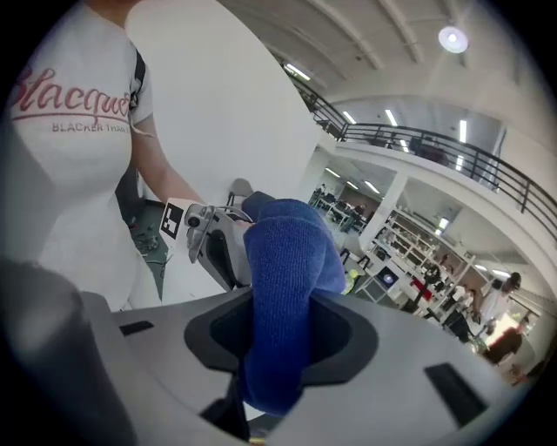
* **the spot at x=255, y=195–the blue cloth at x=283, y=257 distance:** 1.43 meters
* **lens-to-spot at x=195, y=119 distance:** 1.14 meters
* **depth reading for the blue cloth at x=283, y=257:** 0.10 meters
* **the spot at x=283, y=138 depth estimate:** 1.80 meters
